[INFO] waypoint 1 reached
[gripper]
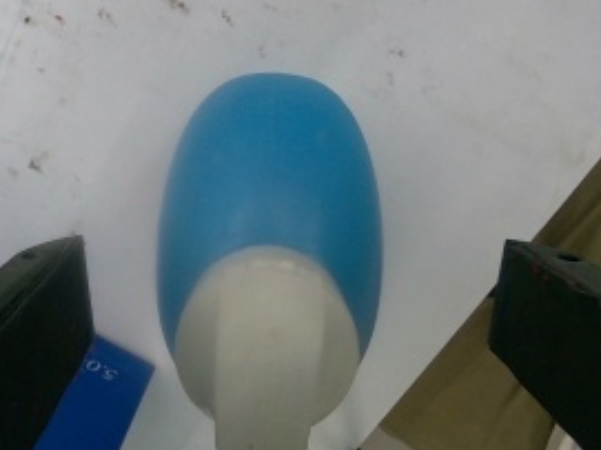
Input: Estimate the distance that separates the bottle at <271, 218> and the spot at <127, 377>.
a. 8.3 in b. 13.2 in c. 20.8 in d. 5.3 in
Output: a
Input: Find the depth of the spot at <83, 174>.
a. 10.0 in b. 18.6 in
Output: a
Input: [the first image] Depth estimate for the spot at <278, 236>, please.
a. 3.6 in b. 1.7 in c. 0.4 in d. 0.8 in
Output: a
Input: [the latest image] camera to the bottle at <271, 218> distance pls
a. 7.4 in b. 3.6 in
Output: b
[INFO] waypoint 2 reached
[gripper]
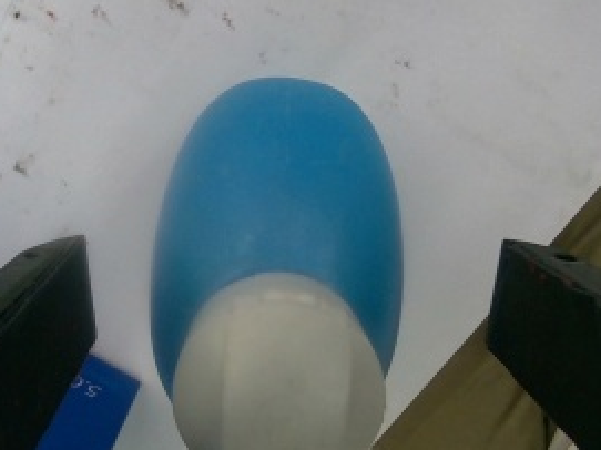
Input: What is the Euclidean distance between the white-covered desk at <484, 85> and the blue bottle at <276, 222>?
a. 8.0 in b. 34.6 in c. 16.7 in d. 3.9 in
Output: a
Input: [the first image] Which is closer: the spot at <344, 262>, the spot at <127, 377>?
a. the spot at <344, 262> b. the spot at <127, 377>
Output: a
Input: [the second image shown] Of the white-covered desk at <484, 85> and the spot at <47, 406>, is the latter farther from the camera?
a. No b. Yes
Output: a
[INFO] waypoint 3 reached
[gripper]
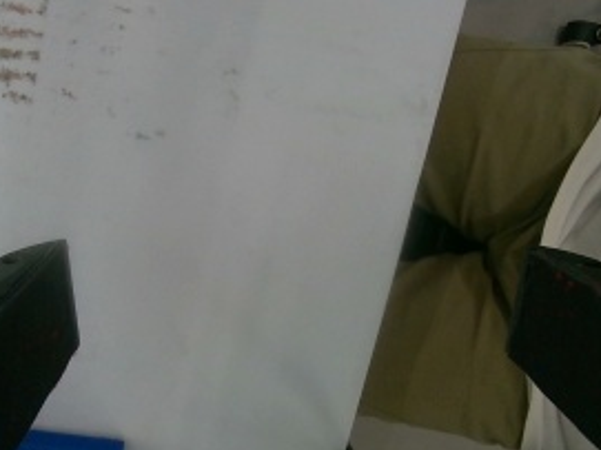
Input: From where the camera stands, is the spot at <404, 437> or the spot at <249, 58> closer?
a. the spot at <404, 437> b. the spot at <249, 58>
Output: b
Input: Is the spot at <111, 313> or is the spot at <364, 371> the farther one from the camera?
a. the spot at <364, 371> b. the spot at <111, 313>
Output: a
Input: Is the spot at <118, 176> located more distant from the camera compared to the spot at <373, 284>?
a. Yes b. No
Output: b
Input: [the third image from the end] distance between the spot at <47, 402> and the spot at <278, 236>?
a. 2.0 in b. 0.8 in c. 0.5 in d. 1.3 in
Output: a
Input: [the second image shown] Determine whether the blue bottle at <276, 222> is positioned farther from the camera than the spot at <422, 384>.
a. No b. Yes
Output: a
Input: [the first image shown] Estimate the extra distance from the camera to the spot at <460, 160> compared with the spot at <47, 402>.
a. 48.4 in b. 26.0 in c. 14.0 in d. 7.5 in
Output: d
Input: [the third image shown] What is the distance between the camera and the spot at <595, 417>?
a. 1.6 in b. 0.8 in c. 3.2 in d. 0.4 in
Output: c
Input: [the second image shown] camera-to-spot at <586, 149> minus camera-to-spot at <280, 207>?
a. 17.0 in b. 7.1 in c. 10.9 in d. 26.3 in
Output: b
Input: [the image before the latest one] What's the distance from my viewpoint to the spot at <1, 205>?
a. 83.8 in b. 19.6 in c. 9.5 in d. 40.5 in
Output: c
